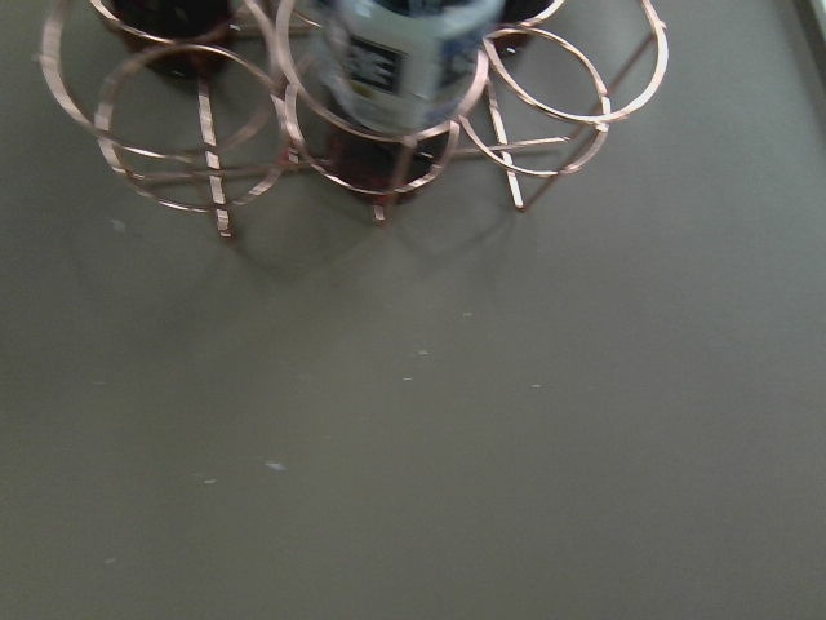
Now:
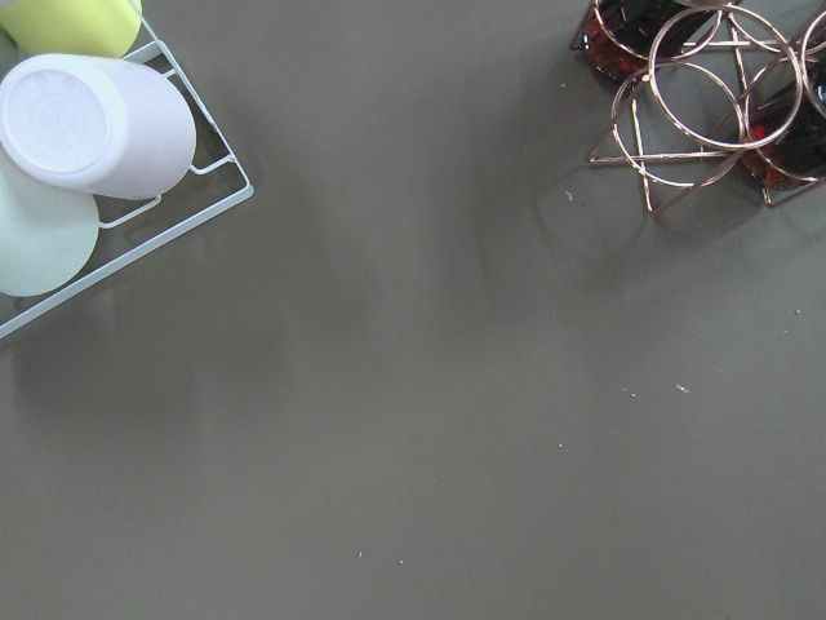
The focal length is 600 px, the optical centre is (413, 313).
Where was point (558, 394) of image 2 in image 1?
[99, 496]
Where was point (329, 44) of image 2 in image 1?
out of view
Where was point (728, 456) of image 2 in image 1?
[334, 547]
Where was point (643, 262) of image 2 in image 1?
[221, 307]
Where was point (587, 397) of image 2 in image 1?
[142, 494]
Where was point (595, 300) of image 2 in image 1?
[154, 362]
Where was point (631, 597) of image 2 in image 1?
out of view
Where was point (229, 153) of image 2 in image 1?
out of view
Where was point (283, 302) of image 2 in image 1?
out of view
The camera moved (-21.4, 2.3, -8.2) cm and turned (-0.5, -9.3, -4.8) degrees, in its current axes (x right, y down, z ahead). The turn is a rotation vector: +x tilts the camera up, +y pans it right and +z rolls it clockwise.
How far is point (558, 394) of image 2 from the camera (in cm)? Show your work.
Same point in image 1: (99, 496)
Lens distortion: small
Without the rotation = (99, 496) rotated by (0.5, 9.3, 4.8) degrees = (202, 457)
Parallax in x = 202 - 558 = -356 px
Pixels from centre = 202 - 413 = -211 px
Depth = (focal length * move right - pixels from centre * move ahead) / parallax = (600 * (-21.4) - (-211) * (-8.2)) / (-356) = (-12840 - 1730.2) / (-356) = -14570.2 / (-356) = 40.9 cm
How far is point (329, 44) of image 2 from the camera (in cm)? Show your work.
Same point in image 1: out of view, so can't triangulate
Estimated depth ≈ 44.2 cm
